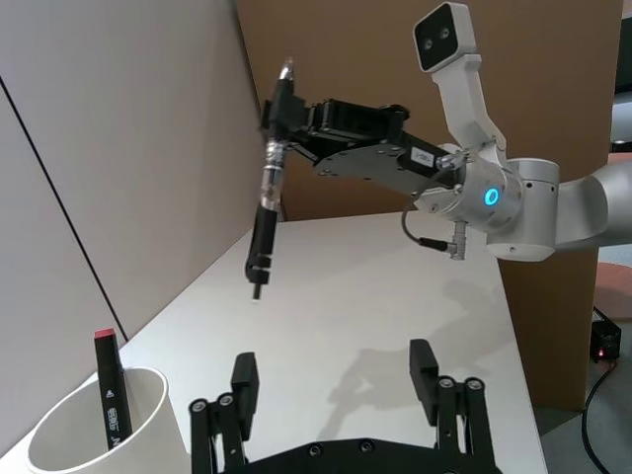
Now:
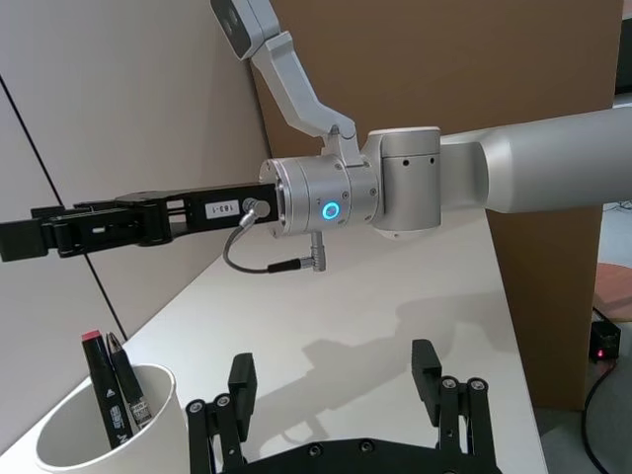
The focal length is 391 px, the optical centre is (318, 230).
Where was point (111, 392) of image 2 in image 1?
[110, 393]
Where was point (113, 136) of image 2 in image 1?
[112, 137]
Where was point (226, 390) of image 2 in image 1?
[229, 390]
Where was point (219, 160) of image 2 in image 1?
[219, 161]
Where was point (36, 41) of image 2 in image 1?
[35, 43]
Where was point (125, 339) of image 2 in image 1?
[126, 340]
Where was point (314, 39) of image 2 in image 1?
[313, 39]
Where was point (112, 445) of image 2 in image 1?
[108, 447]
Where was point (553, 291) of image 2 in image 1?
[553, 291]
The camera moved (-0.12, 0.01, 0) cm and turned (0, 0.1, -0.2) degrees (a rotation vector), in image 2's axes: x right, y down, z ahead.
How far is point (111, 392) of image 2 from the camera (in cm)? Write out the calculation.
In image 1: (110, 393)
Lens distortion: small
With the camera's turn undone = (110, 393) rotated by (0, -0.1, 0.2) degrees = (109, 392)
Disparity in x = 109 - 111 = -2 px, too small to triangulate
Estimated depth ≈ 27.2 cm
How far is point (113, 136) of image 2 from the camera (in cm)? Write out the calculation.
In image 1: (112, 137)
Lens distortion: small
With the camera's turn undone = (112, 137) rotated by (0, -0.1, 0.2) degrees = (111, 136)
Disparity in x = 111 - 113 = -2 px, too small to triangulate
Estimated depth ≈ 52.9 cm
